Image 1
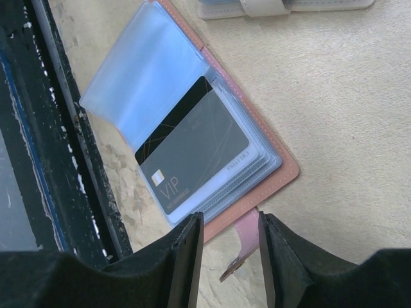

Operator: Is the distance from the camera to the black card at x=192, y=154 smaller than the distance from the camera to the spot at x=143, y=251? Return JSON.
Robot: {"estimate": false}
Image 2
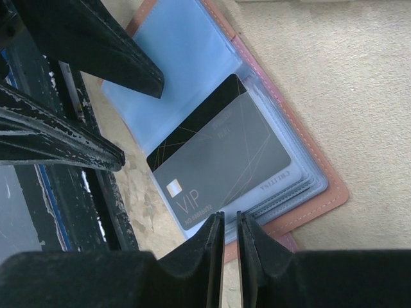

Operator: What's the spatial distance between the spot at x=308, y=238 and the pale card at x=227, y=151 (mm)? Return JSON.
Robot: {"estimate_mm": 65}
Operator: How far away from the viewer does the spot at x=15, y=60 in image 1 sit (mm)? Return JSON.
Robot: {"estimate_mm": 318}
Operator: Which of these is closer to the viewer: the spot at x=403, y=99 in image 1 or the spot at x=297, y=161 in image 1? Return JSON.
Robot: {"estimate": "spot at x=403, y=99 in image 1"}
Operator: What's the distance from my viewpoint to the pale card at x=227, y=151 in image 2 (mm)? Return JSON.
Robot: {"estimate_mm": 148}
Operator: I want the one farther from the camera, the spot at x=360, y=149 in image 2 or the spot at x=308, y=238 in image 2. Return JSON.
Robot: {"estimate": "spot at x=308, y=238 in image 2"}
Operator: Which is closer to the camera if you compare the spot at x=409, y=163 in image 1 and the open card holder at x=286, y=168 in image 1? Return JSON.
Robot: {"estimate": "spot at x=409, y=163 in image 1"}
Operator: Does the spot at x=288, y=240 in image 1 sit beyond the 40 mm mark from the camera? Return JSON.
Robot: {"estimate": true}
